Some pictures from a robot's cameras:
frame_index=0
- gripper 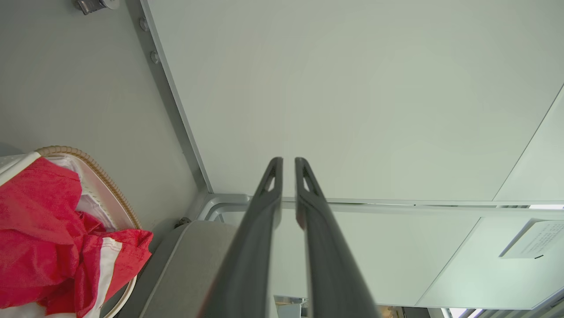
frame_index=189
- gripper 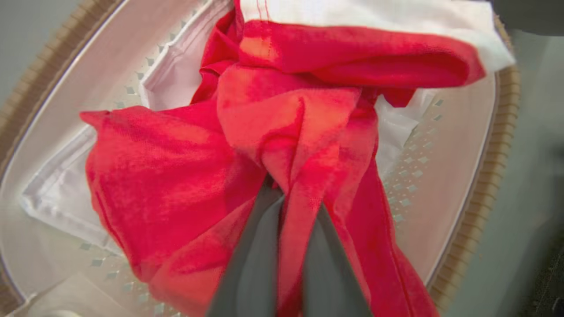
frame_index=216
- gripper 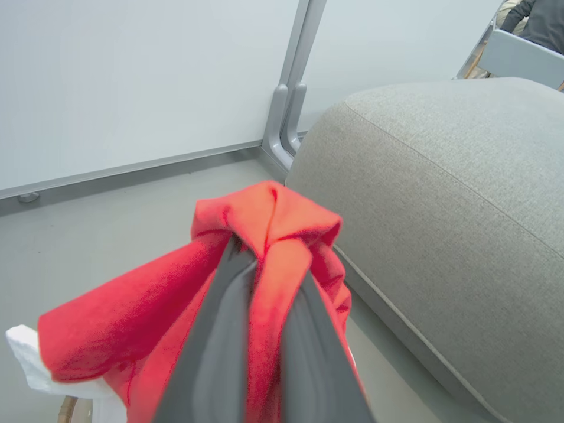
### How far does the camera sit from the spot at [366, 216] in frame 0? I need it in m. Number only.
0.904

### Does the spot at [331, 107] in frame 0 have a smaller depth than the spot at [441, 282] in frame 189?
No

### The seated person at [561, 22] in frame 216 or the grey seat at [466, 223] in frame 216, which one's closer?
grey seat

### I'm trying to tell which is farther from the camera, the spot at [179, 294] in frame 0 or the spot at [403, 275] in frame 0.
spot at [403, 275] in frame 0

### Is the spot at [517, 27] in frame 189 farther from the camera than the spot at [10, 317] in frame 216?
No

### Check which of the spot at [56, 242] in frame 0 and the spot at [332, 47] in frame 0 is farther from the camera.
spot at [332, 47] in frame 0

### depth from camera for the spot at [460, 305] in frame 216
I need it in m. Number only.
0.396

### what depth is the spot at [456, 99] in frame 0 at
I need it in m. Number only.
0.582

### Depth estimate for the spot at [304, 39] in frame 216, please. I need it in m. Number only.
0.663

